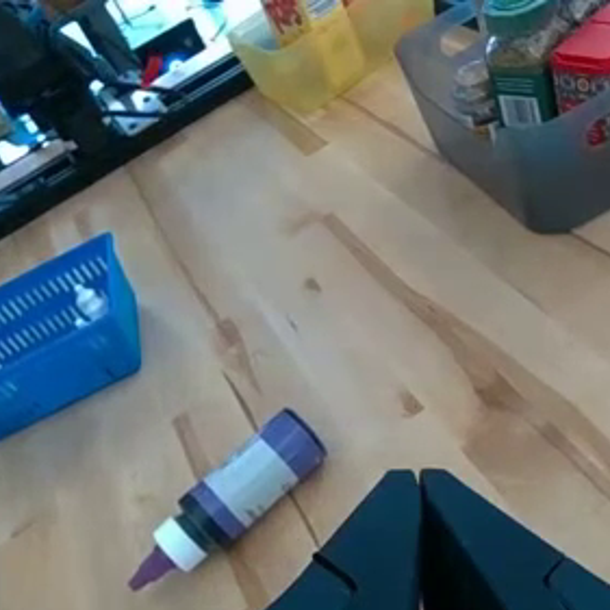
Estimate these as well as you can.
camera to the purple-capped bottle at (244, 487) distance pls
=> approximately 35.6 cm
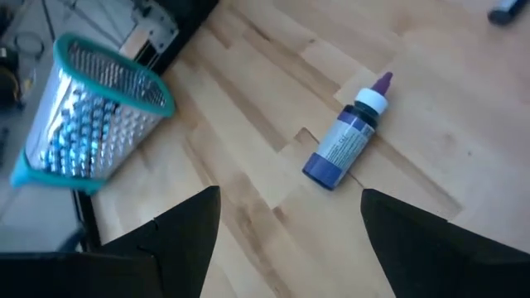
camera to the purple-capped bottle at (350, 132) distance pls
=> approximately 23.4 cm
